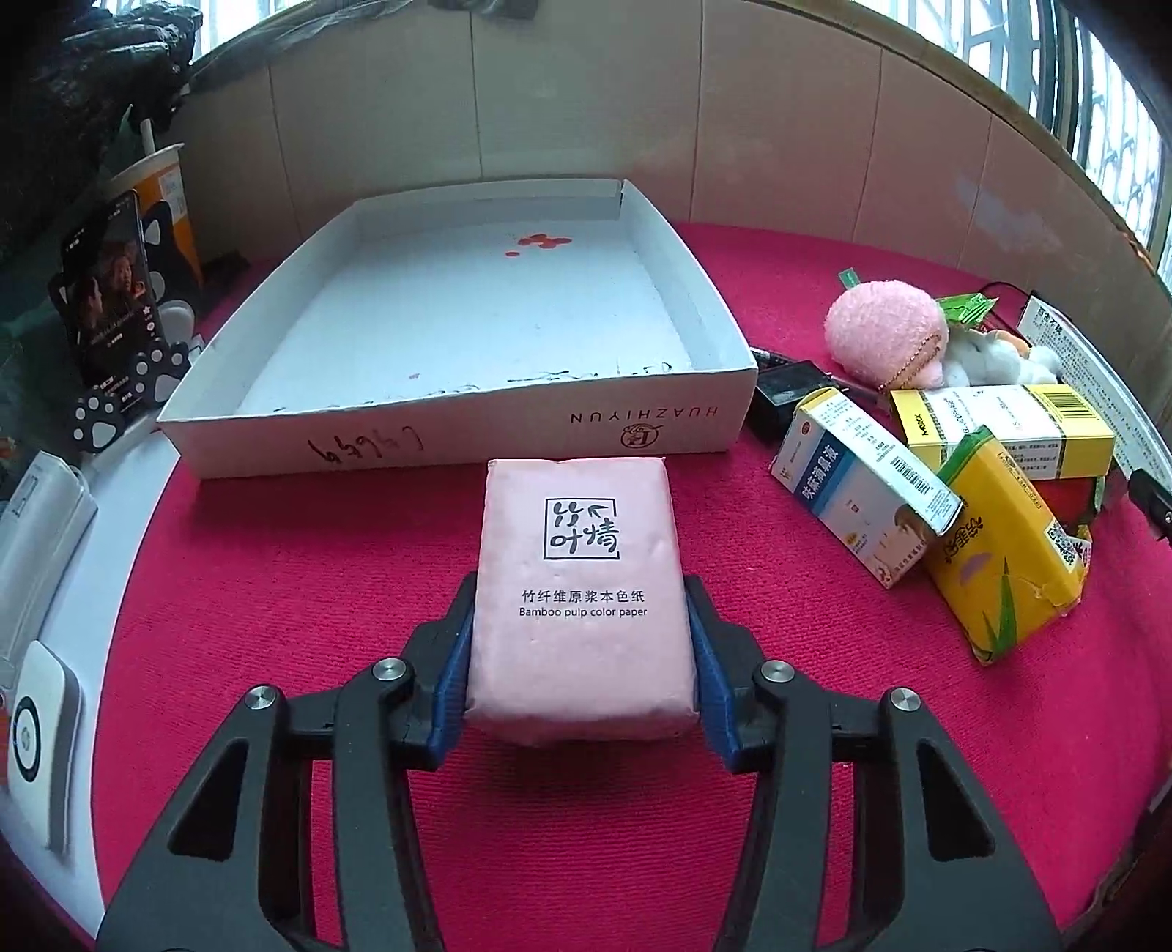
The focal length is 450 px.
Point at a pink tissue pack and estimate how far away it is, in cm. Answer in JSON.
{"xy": [579, 616], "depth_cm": 9.4}
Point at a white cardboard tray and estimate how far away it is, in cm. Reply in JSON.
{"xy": [412, 335], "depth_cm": 22.8}
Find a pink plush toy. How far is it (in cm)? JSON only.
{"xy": [885, 329], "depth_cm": 17.9}
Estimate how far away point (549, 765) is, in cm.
10.2
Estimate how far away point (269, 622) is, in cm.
12.4
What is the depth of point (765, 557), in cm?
14.5
